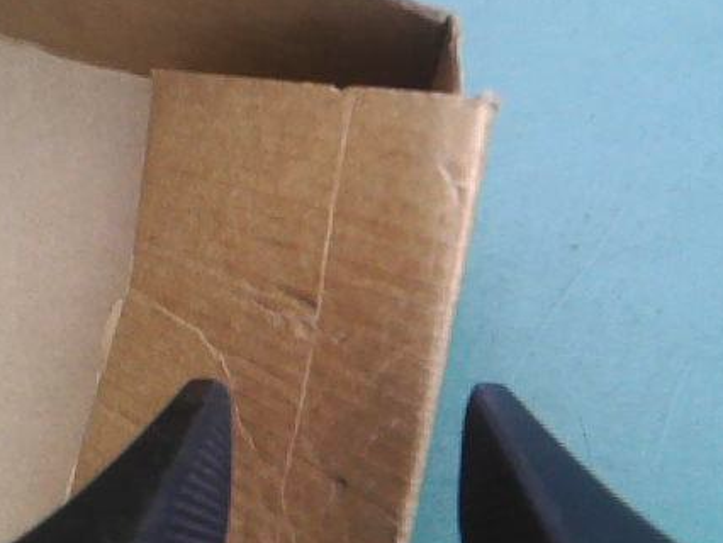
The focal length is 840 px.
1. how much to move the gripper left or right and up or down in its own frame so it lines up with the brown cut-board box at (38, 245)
Left: 8.9 cm / down: 2.1 cm.
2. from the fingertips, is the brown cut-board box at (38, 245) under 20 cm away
Yes.
